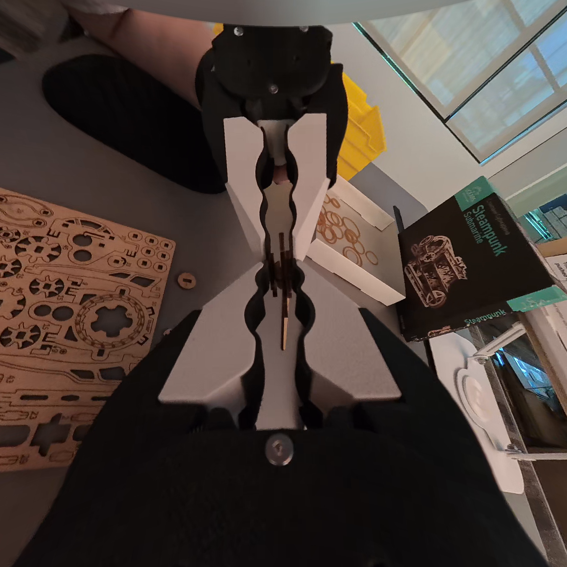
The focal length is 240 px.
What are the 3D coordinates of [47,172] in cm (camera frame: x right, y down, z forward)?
(-19.0, -9.0, 19.2)

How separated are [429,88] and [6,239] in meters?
3.154

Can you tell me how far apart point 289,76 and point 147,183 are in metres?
0.168

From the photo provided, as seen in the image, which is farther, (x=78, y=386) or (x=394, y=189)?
(x=394, y=189)

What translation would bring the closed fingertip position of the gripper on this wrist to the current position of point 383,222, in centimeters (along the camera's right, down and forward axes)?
(19.5, -10.6, 30.8)

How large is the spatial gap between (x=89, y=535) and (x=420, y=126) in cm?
321.4

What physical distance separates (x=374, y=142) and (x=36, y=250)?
18.67 inches

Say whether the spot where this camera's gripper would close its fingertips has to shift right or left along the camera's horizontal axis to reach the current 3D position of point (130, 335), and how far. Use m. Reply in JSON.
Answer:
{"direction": "left", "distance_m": 0.108}

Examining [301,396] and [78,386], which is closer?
[78,386]

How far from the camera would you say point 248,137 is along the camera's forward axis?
15.1 cm

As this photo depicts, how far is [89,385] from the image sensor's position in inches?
5.80

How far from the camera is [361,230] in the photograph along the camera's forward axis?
1.423 ft

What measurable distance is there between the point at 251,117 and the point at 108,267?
0.151 m

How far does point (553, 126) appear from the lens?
230.8 cm

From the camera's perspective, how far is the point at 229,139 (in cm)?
15.2

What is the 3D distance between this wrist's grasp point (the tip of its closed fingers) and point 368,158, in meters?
0.338

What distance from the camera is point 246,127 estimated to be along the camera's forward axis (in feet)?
0.497

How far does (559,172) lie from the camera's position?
95.13 inches

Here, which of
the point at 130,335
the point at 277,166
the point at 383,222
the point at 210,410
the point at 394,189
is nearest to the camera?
the point at 210,410

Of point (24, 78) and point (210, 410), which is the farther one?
point (24, 78)

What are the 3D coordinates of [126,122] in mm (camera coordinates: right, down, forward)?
(-155, -159, 236)

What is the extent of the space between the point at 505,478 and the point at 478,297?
271mm

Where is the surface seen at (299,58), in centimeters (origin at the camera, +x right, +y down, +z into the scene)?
(1.0, -13.9, 14.7)

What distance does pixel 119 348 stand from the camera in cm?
16.4

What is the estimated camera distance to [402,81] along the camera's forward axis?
7.065 ft

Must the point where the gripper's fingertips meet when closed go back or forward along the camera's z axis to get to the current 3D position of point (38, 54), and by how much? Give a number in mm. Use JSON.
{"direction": "forward", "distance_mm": 82}

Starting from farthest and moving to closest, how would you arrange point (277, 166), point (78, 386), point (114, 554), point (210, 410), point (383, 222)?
point (383, 222)
point (277, 166)
point (78, 386)
point (210, 410)
point (114, 554)
